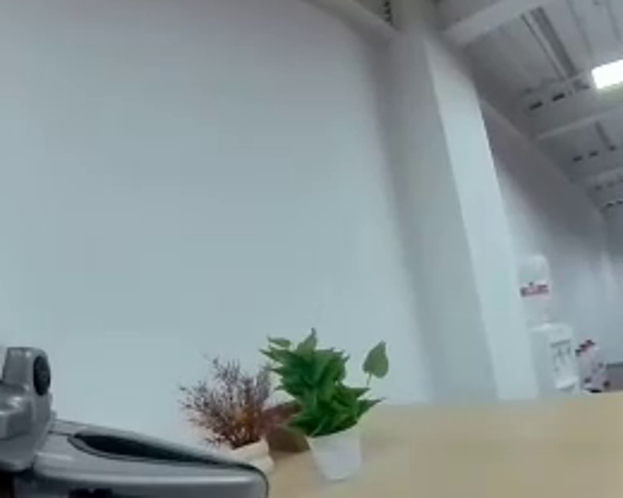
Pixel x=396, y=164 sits 1.81 m from the camera.
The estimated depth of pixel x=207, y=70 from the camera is 1.29 m.
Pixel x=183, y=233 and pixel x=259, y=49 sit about 0.83 m from each other.
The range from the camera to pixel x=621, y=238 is 3.94 m.
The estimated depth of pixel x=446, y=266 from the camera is 1.60 m.
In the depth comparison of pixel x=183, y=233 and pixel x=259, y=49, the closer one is pixel x=183, y=233.
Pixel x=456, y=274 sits 1.56 m from the camera.
